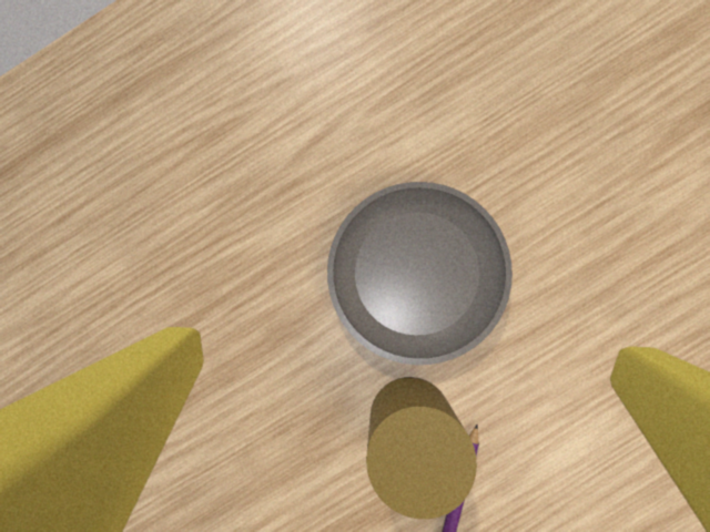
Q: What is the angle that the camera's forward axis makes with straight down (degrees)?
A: 5
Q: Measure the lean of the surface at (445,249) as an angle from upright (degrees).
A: 90
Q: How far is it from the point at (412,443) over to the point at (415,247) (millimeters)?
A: 116
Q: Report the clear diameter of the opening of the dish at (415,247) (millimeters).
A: 102
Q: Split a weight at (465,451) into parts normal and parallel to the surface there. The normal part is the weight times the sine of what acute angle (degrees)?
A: 90
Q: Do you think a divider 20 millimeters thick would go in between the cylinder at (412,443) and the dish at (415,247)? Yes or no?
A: no
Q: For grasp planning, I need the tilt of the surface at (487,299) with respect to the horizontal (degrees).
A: 40
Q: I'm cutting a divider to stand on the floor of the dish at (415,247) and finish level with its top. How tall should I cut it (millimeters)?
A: 13
